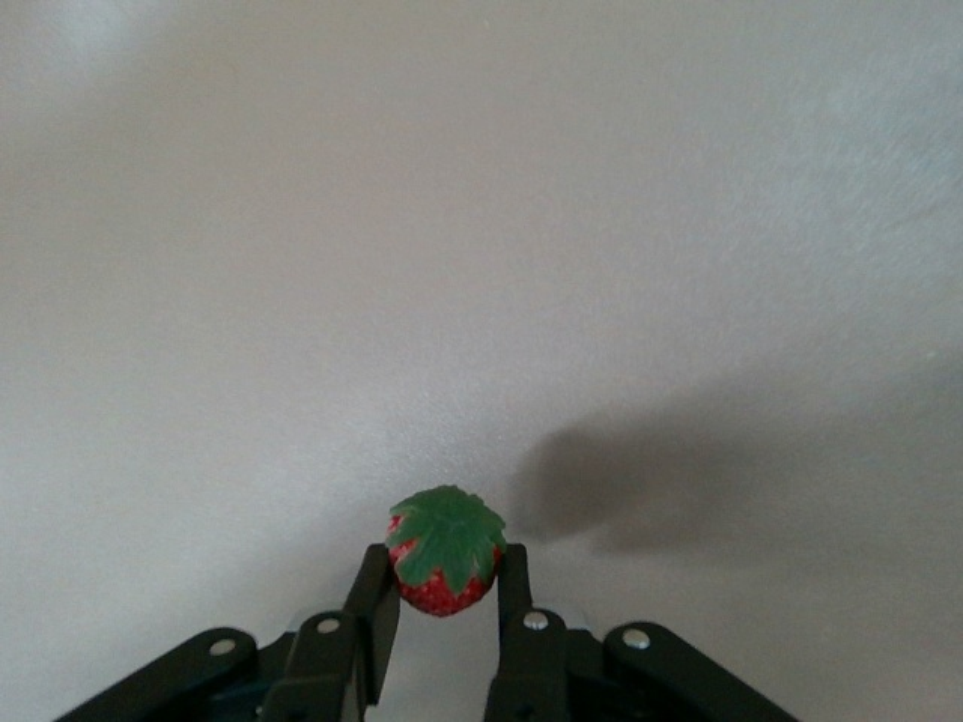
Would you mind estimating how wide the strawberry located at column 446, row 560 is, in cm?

About 2.9 cm.

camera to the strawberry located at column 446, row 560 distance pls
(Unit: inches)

Maybe 5.6 in.

